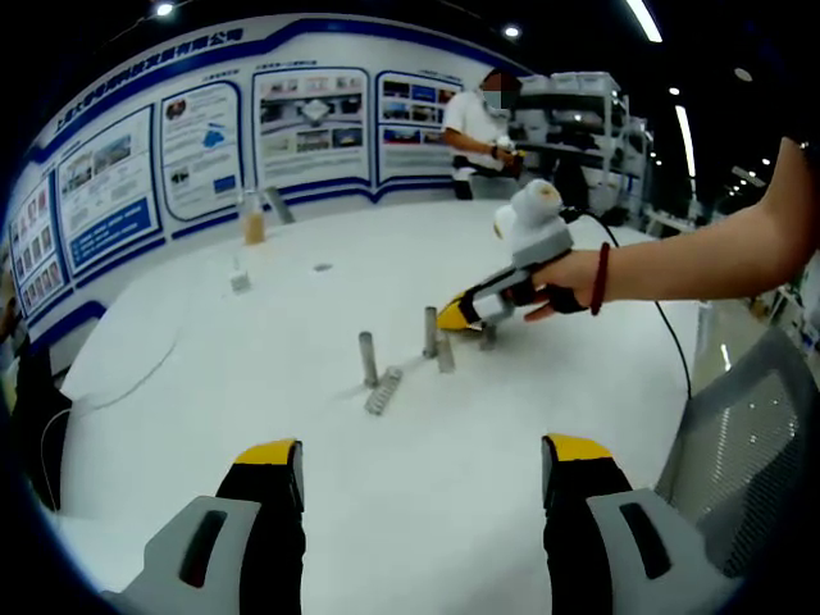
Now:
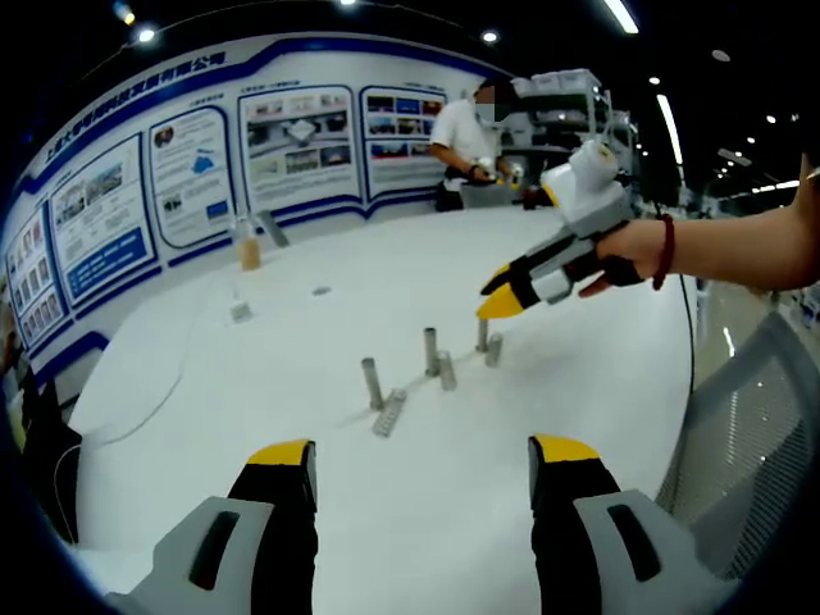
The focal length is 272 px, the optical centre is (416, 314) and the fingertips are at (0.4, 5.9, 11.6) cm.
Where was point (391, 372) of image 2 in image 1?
[389, 349]
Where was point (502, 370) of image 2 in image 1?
[499, 358]
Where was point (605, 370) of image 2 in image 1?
[602, 368]
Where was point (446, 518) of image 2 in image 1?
[439, 504]
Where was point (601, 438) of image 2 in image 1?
[605, 435]
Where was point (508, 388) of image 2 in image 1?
[505, 376]
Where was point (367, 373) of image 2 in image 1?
[363, 348]
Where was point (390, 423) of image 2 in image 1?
[384, 401]
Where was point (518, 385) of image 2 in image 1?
[515, 374]
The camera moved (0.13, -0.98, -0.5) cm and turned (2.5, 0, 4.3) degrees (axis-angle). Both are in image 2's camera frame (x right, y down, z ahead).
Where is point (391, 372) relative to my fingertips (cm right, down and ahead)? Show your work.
Same point in image 1: (389, 349)
Lens distortion: small
With the camera's turn undone = (389, 349) rotated by (-2.5, 0, -4.3) degrees = (392, 363)
Disparity in y = 363 - 372 = -9 px, too small to triangulate
Estimated depth: about 30.5 cm
Right of the camera = (x - centre x) * depth / focal length = (391 - 416) * 30.5 / 272 = -2.8 cm
Down from the camera = (y - centre y) * depth / focal length = (372 - 314) * 30.5 / 272 = 6.5 cm
From the fingertips = (right, down, depth) - fingertips = (-2.8, 6.5, 30.5) - (0.4, 5.9, 11.6) = (-3.2, 0.6, 18.9) cm
Between the fingers? no
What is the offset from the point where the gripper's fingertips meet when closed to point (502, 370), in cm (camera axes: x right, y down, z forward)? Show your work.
Same point in image 1: (499, 358)
Lens distortion: small
With the camera's turn undone = (499, 358) rotated by (-2.5, 0, -4.3) degrees = (503, 364)
Disparity in y = 364 - 370 = -6 px, too small to triangulate
Estimated depth: about 29.2 cm
Right of the camera: about 9.7 cm
Down from the camera: about 6.4 cm
From the fingertips = (right, down, depth) - fingertips = (9.7, 6.4, 29.2) - (0.4, 5.9, 11.6) = (9.3, 0.5, 17.6) cm
Between the fingers? no
